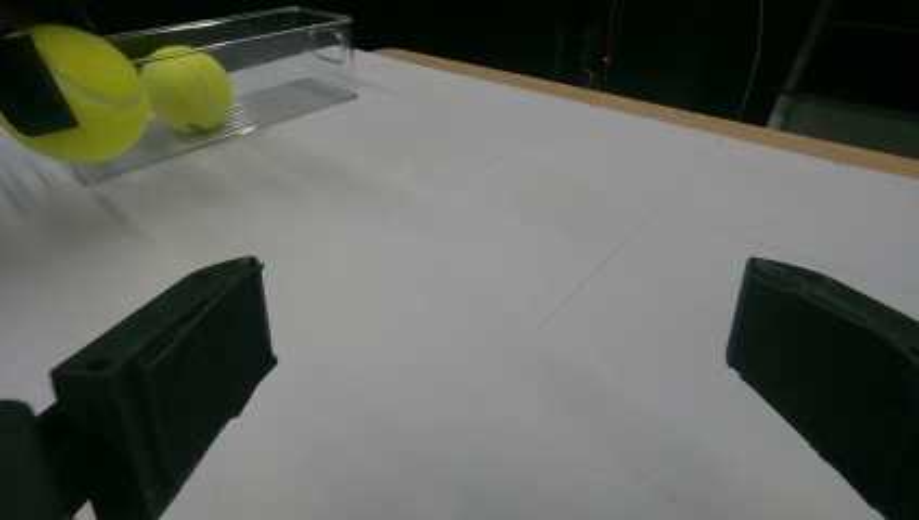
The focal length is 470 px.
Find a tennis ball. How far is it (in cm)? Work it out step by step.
Position in the image: (94, 72)
Endpoints: (61, 157), (98, 37)
Span in pixels = sqrt((98 - 61)**2 + (157 - 37)**2) = 126 px
Actual span ~ 6.3 cm
Distance from the camera = focal length * actual span / span in pixels = 470 * 6.3 / 126 = 23.5 cm
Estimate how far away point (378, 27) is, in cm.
114.7
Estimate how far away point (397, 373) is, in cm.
19.4
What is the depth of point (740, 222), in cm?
28.3
